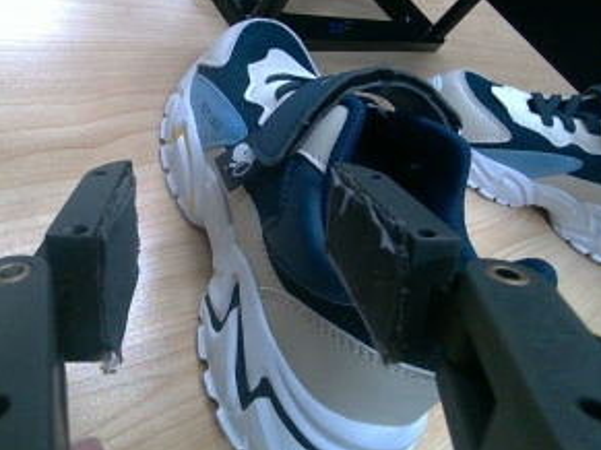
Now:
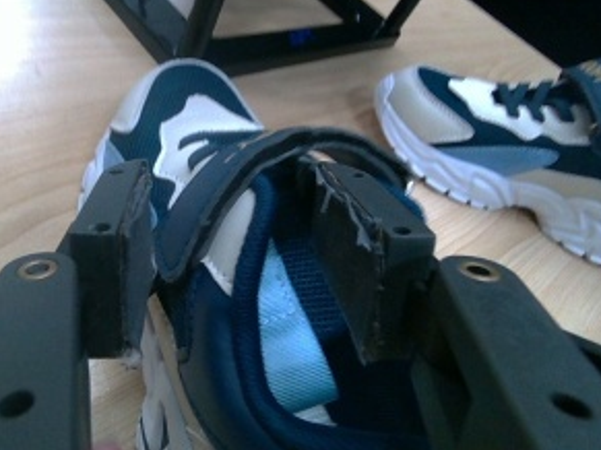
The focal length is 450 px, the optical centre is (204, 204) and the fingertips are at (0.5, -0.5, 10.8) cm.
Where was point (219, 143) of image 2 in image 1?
[301, 83]
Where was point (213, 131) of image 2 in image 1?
[294, 75]
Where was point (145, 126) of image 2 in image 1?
[234, 65]
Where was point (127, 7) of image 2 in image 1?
out of view
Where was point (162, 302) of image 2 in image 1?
[248, 192]
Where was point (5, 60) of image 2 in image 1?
out of view
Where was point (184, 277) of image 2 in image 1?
[283, 162]
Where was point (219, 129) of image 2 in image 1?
[299, 74]
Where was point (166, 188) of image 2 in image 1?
[256, 110]
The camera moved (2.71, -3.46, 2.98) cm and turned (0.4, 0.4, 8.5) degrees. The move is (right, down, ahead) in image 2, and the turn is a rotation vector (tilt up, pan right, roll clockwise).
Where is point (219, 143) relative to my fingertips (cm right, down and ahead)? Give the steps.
Same point in image 1: (301, 83)
Lens distortion: small
Without the rotation = (301, 83) rotated by (-0.4, -0.4, -8.5) degrees = (279, 74)
Shift in y = 74 - 143 = -69 px
Pixels from centre = 74 - 204 = -130 px
Depth = (focal length * move down - pixels from centre * move ahead) / shift = (450 * (-3.46) - (-130) * 2.98) / (-69) = (-1557 - (-387.4)) / (-69) = -1169.6 / (-69) = 17.0 cm
Right of the camera = (x - centre x) * depth / focal length = (219 - 204) * 17.0 / 450 = 0.6 cm
Down from the camera = (y - centre y) * depth / focal length = (143 - 204) * 17.0 / 450 = -2.3 cm
Offset = (right, down, depth) - fingertips = (0.6, -2.3, 17.0) - (0.5, -0.5, 10.8) = (0.1, -1.8, 6.2) cm
Between the fingers? no
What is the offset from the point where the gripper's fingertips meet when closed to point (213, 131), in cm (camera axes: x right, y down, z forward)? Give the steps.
Same point in image 1: (294, 75)
Lens distortion: small
Without the rotation = (294, 75) rotated by (-0.4, -0.4, -8.5) degrees = (271, 67)
Shift in y = 67 - 131 = -64 px
Pixels from centre = 67 - 204 = -137 px
Depth = (focal length * move down - pixels from centre * move ahead) / shift = (450 * (-3.46) - (-137) * 2.98) / (-64) = (-1557 - (-408.26)) / (-64) = -1148.74 / (-64) = 17.9 cm
Right of the camera = (x - centre x) * depth / focal length = (213 - 204) * 17.9 / 450 = 0.4 cm
Down from the camera = (y - centre y) * depth / focal length = (131 - 204) * 17.9 / 450 = -2.9 cm
Offset = (right, down, depth) - fingertips = (0.4, -2.9, 17.9) - (0.5, -0.5, 10.8) = (-0.1, -2.4, 7.1) cm
Between the fingers? no
